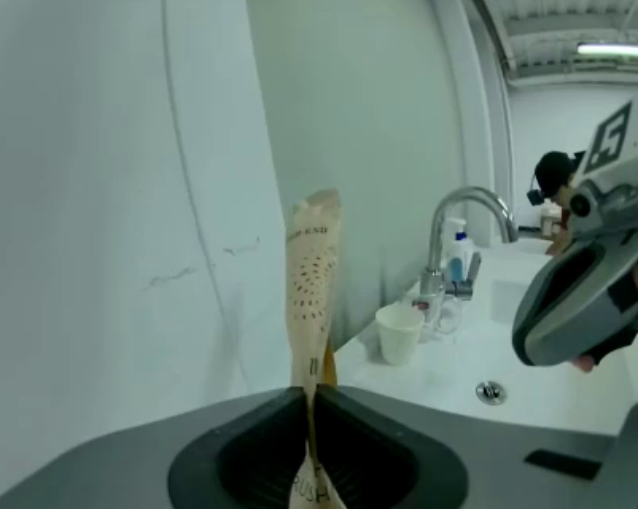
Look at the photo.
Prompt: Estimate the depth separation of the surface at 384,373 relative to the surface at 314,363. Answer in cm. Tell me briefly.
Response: Estimated 22.7 cm.

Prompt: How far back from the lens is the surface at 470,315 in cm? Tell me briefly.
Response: Around 53.8 cm.

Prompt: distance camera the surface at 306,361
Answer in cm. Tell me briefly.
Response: Roughly 10.5 cm from the viewpoint.

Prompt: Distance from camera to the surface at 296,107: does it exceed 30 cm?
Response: yes

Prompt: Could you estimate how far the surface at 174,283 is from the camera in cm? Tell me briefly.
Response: Somewhere near 19.1 cm.

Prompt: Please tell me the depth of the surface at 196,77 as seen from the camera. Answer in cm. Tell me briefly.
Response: That's 18.7 cm.

